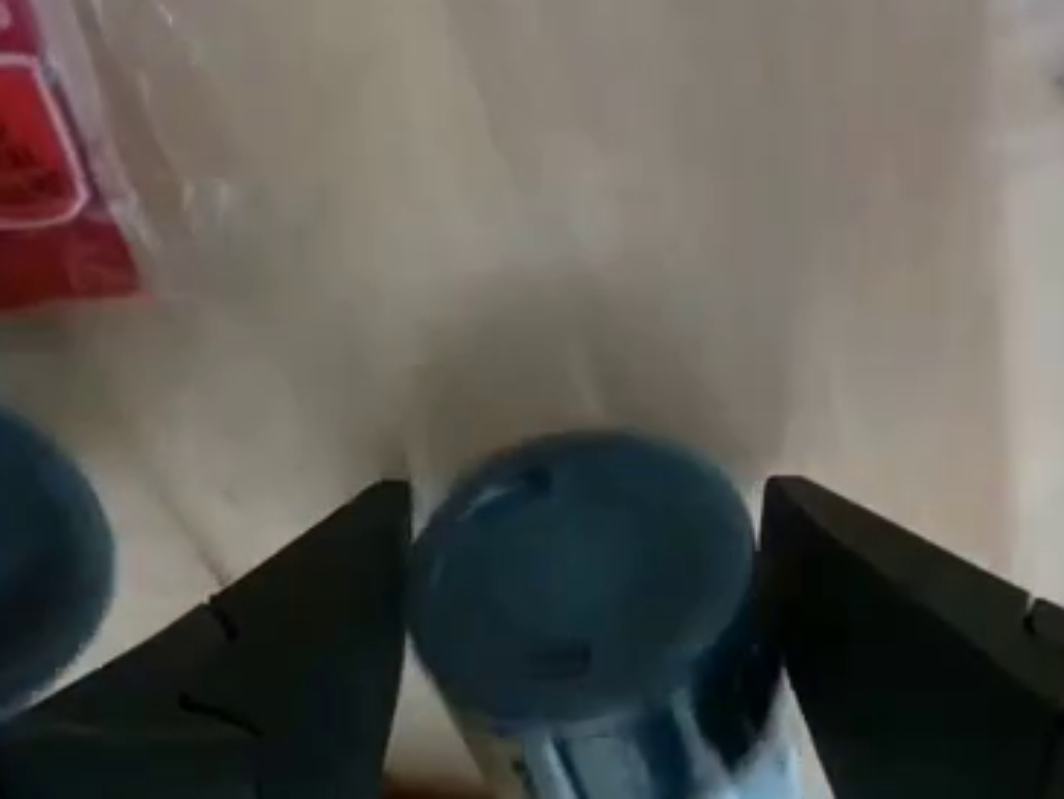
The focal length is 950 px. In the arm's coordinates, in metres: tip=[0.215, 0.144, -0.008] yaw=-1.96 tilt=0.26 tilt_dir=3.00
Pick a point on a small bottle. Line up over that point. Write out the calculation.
Small bottle: pixel (581, 578)
Spot straight below the gripper: (608, 526)
Gap right in the picture: about -0.005 m
Gap up in the picture: about 0.009 m, after correcting for the viewing angle (in raw pixels, the point is below the landing spot)
Picture right, in the arm's axes = (cos(yaw), sin(yaw)) = (cos(-1.96), sin(-1.96)) = (-0.379, -0.925)
Picture up, in the arm's axes = (-sin(yaw), cos(yaw)) = (0.925, -0.379)
Move = gap right * picture right + gap up * picture up = -0.005 * (-0.379, -0.925) + 0.009 * (0.925, -0.379) = (0.010, 0.001) m
Goal = tip + move = (0.215, 0.144) + (0.010, 0.001) = (0.225, 0.145) m
Length of the move = sqrt(0.010^2 + 0.001^2) = 0.010 m
Lined up to begin with (within 0.02 m)? 0.010 < 0.02, so yes
